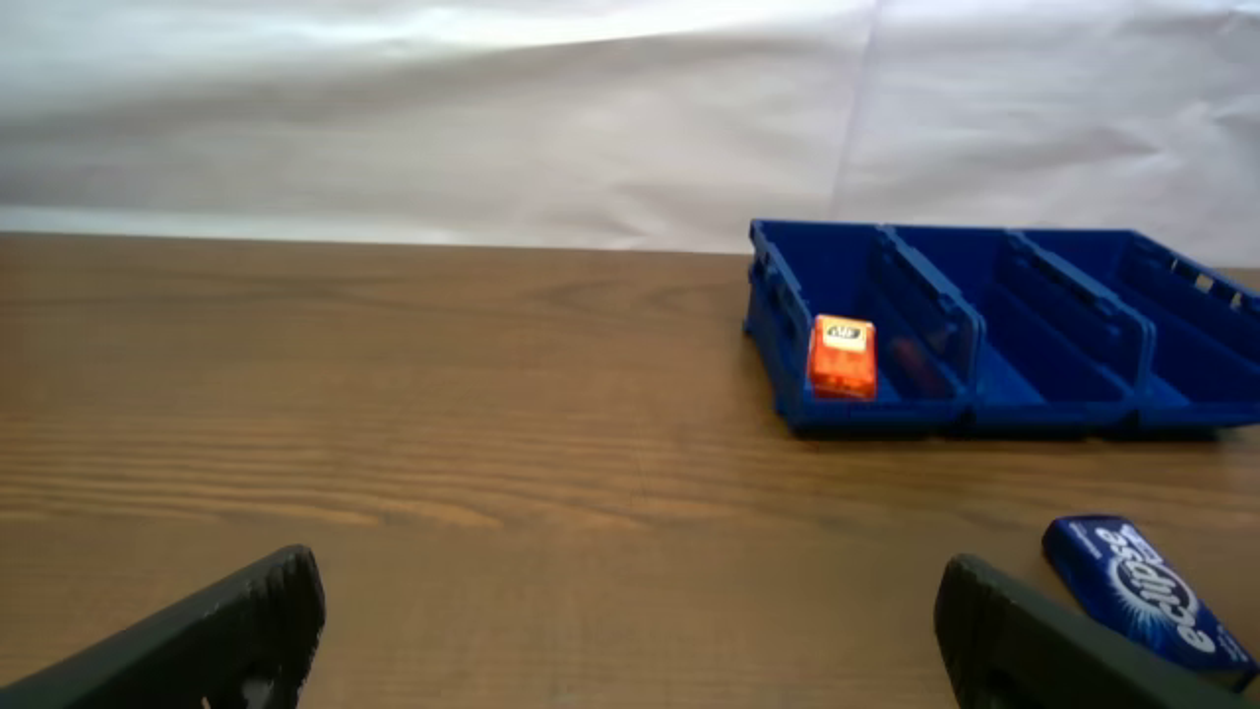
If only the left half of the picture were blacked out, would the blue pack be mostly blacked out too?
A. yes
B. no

B

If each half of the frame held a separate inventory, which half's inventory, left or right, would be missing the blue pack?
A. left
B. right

A

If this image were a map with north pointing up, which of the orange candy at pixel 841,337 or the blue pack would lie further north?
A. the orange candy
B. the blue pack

A

